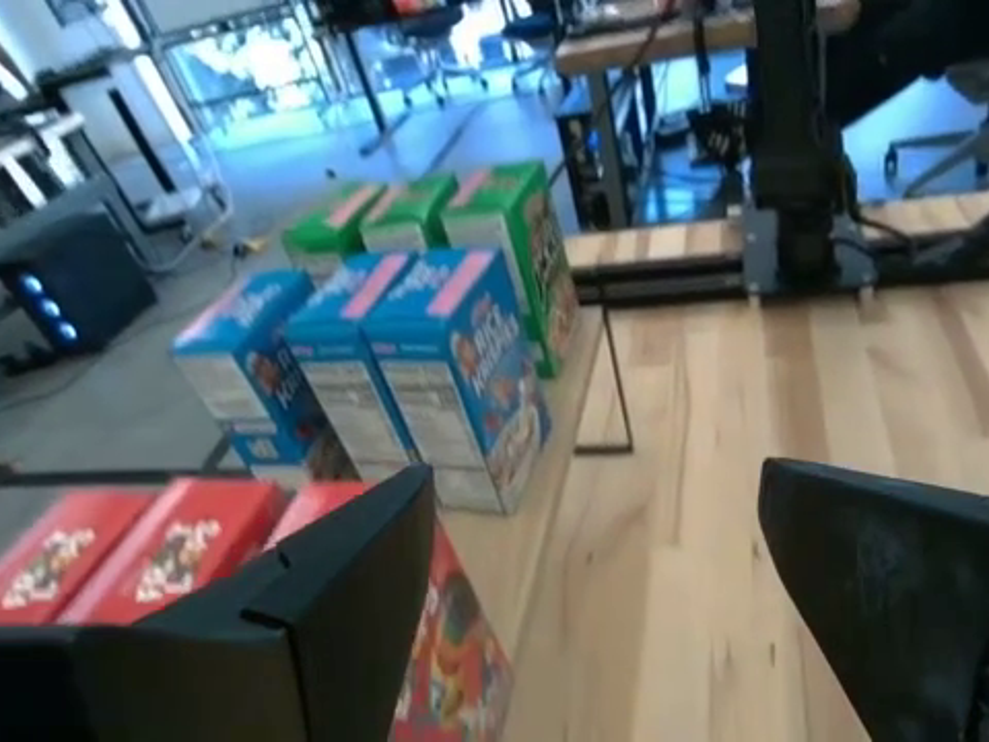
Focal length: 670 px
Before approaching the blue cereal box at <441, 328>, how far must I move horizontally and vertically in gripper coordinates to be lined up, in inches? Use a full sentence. To line the gripper up with the blue cereal box at <441, 328> in its own frame, it should move 2.0 inches left and 0.9 inches down.
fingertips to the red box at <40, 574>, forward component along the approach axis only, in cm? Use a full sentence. Moving straight along its axis, the tool tip reaches the level of the red box at <40, 574> after 8.0 centimeters.
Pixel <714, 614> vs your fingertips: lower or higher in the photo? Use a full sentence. In the photo, pixel <714, 614> appears lower than the fingertips.
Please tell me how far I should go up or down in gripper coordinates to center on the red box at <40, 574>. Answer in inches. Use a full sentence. The gripper's vertical error to the red box at <40, 574>, expressed in its own frame, is 3.0 inches down.
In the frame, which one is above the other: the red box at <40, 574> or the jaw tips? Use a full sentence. The jaw tips appear above the red box at <40, 574> in the frame.
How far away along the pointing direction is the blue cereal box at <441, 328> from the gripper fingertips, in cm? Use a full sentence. To be level with the blue cereal box at <441, 328>, the gripper must still advance 17.7 centimeters.
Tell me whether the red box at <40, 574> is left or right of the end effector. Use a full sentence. Relative to the end effector, the red box at <40, 574> falls on the left.
